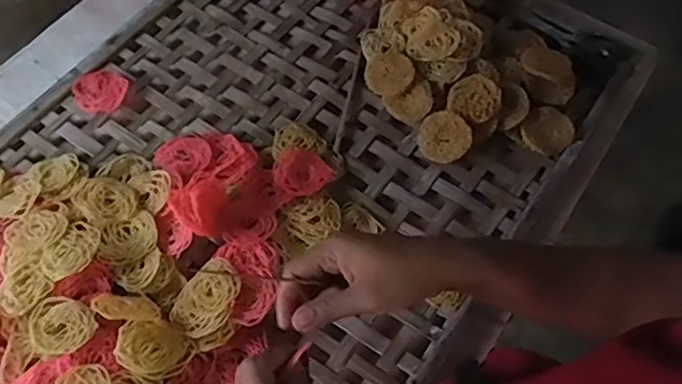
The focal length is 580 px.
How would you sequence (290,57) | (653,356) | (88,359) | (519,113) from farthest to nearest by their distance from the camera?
(290,57), (519,113), (88,359), (653,356)

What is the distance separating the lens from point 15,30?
4.203 feet

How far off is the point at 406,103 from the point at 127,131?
376 mm

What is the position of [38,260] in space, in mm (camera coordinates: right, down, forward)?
(-343, 77, 648)

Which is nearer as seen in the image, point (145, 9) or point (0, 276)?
point (0, 276)

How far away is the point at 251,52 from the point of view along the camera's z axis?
2.729 feet

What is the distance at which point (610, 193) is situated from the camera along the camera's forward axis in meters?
1.54

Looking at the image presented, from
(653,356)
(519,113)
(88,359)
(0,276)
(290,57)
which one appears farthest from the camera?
(290,57)

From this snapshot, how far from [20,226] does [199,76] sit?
0.994ft

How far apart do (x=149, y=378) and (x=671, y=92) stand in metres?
1.49

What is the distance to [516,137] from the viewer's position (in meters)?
0.77

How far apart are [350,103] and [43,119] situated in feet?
1.35

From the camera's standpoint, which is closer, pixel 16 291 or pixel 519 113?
pixel 16 291

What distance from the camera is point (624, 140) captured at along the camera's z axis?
5.034 feet

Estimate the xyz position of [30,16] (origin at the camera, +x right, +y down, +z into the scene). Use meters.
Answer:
(-0.692, -0.390, 1.279)

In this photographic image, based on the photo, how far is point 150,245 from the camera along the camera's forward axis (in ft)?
2.22

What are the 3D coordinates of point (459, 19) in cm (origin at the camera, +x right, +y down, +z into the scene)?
(16.5, -24.0, 80.9)

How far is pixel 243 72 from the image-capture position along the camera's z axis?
816mm

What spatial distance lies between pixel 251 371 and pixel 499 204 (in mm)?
454

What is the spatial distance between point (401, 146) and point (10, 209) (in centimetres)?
49.1

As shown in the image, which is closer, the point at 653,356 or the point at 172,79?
the point at 653,356

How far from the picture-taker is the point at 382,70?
2.607 feet

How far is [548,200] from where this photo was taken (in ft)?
2.40
